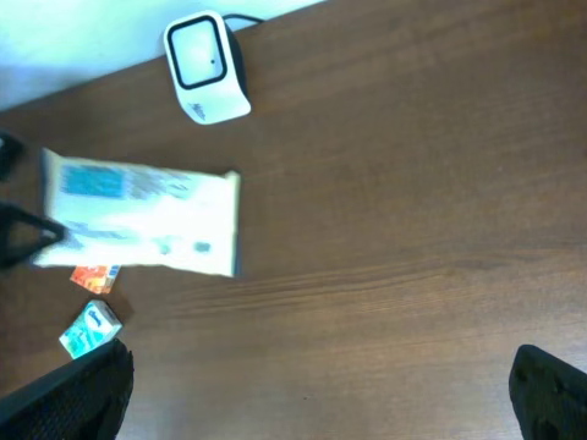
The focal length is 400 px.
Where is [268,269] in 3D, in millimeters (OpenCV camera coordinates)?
(-32, 66, 532)

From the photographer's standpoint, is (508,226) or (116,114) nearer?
(508,226)

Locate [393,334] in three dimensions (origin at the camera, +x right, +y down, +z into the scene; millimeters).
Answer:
(120, 137, 470)

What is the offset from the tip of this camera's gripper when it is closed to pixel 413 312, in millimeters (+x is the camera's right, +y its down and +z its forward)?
(138, 76, 372)

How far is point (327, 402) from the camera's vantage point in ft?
1.575

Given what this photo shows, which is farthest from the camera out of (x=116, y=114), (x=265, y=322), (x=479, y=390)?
(x=116, y=114)

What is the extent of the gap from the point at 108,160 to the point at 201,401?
0.392 m

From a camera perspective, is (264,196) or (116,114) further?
(116,114)

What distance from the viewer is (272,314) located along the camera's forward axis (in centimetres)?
52.0

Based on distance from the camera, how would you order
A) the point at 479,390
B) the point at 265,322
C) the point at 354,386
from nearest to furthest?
the point at 479,390 → the point at 354,386 → the point at 265,322

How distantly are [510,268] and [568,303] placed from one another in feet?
0.227

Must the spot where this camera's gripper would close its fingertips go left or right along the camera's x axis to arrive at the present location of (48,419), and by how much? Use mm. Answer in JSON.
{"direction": "left", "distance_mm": 48}

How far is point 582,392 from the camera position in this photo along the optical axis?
0.220 feet

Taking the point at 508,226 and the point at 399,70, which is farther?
the point at 399,70

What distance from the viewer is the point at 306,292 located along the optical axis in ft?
1.677

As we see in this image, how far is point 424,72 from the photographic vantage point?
20.15 inches

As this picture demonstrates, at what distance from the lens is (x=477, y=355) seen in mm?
437

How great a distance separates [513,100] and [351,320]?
1.108 ft

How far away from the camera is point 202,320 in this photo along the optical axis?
54.9 centimetres

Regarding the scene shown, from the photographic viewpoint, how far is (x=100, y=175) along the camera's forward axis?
47.3cm

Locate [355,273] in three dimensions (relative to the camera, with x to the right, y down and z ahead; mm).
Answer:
(78, 67, 496)

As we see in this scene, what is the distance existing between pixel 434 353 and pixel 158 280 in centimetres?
38.5

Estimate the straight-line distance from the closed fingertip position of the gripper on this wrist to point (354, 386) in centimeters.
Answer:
41.9

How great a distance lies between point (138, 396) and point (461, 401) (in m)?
0.422

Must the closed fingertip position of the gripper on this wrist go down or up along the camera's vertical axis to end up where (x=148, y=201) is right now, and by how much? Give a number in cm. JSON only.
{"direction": "up", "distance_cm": 5.8}

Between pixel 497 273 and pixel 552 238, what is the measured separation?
2.86 inches

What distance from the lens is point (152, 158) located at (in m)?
0.620
